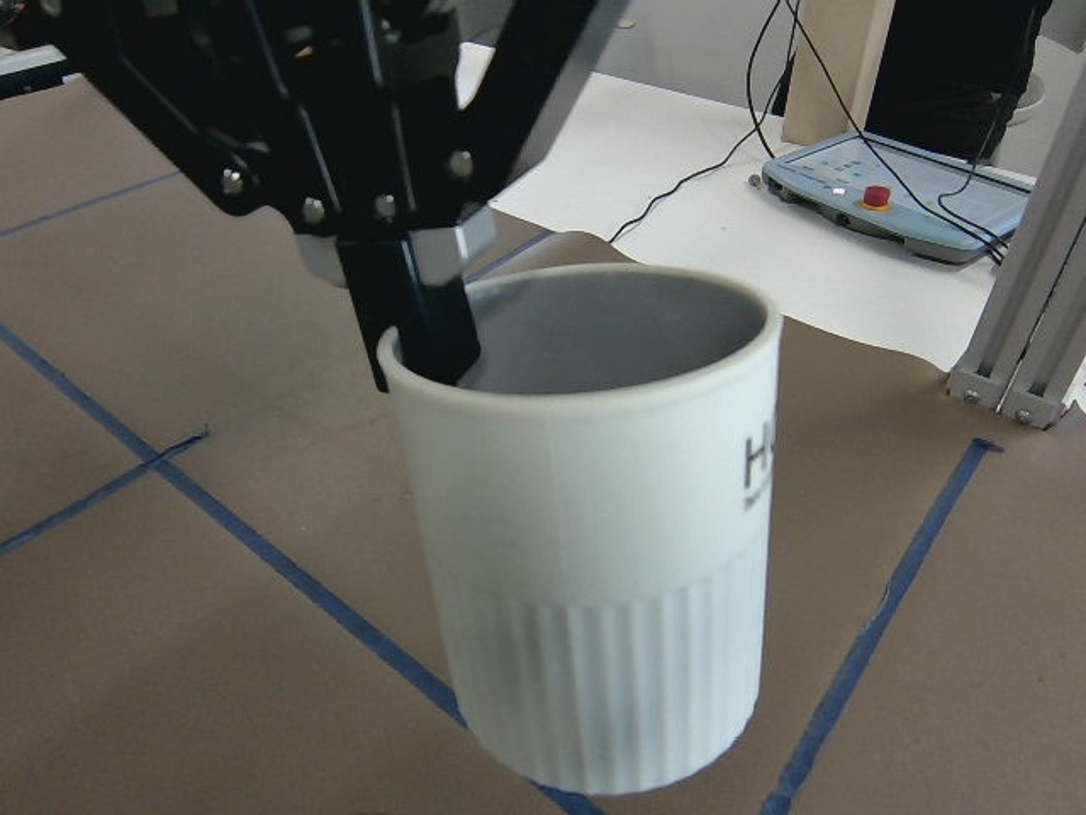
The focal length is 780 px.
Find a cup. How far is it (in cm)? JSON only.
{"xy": [589, 474], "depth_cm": 16.3}
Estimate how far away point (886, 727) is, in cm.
35.8
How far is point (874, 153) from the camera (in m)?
1.046
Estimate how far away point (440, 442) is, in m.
0.176
